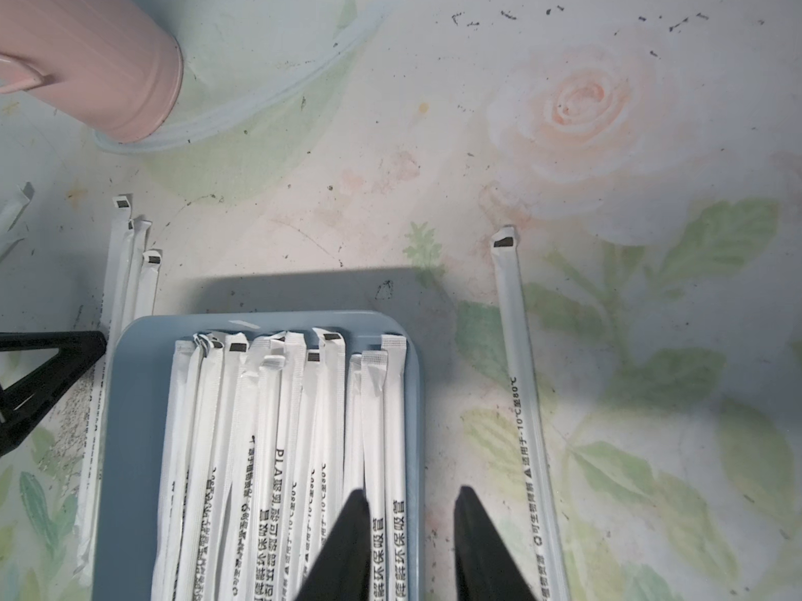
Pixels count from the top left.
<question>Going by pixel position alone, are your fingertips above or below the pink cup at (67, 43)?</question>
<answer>below</answer>
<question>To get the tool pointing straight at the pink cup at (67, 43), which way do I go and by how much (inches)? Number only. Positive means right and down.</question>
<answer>-8.0, -4.9</answer>
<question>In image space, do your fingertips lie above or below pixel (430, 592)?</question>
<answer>above</answer>
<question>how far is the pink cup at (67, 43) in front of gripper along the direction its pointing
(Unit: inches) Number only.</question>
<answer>7.4</answer>
